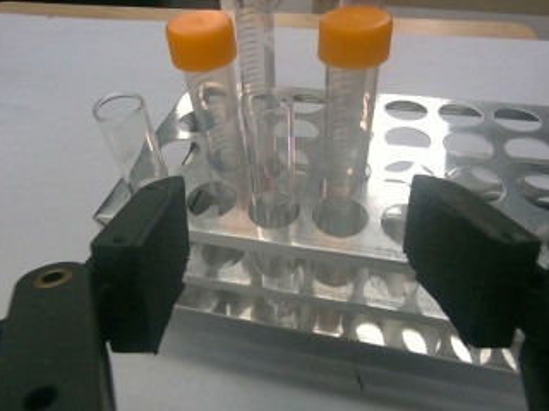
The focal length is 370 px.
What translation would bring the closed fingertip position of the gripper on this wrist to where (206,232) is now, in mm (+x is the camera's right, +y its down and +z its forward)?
(-31, 3, 14)

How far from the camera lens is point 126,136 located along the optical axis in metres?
0.11

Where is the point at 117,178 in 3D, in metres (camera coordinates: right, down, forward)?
(-0.110, -0.019, 0.259)

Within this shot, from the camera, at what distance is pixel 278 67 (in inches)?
14.16

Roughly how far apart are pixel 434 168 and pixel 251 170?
0.07 meters

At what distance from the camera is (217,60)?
112 mm

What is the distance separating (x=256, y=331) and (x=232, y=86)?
113 mm

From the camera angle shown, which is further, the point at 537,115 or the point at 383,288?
the point at 537,115

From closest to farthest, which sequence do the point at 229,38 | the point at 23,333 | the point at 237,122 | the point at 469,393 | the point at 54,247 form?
the point at 23,333 < the point at 229,38 < the point at 237,122 < the point at 469,393 < the point at 54,247

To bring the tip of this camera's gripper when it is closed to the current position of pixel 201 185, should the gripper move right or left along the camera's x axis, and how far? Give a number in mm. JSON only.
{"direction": "left", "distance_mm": 35}

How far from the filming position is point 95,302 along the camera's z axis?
0.07 metres

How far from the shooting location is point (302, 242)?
12.0cm

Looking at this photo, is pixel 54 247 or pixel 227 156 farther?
pixel 54 247

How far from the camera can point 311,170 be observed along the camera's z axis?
0.462 ft

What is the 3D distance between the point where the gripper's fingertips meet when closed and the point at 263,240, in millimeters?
16

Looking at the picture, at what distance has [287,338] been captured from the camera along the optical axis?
174 millimetres

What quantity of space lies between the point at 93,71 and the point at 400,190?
14.14 inches

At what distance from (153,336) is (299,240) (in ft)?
0.19

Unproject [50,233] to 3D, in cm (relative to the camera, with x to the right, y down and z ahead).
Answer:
(-13.7, 1.7, 22.6)

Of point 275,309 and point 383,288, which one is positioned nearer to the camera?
point 383,288

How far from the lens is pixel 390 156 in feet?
0.48

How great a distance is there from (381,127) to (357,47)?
6.4 cm

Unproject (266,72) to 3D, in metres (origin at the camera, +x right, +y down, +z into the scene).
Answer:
(-0.003, -0.060, 0.167)

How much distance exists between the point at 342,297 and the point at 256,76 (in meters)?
0.10

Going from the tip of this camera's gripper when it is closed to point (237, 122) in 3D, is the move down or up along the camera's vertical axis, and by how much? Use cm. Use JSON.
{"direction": "up", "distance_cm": 3.6}

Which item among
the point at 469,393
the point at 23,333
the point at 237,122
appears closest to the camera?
the point at 23,333

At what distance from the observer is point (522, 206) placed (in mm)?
125
